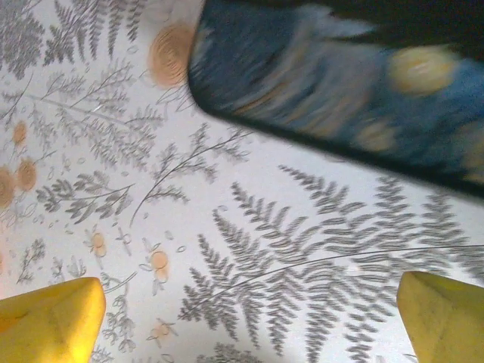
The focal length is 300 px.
How far up or down in the gripper frame must the TCP shift to be aligned with the fern-print table cover at (151, 151)? Tell me briefly. 0.6 centimetres up relative to the gripper axis.
How much further along its pointing direction must the tool tip go to reach the level of the fern-print table cover at (151, 151)? Tell me briefly. Close to 11.1 centimetres.
which way to nudge the arm for the fern-print table cover at (151, 151), left or right
Tell me briefly. Looks like left.
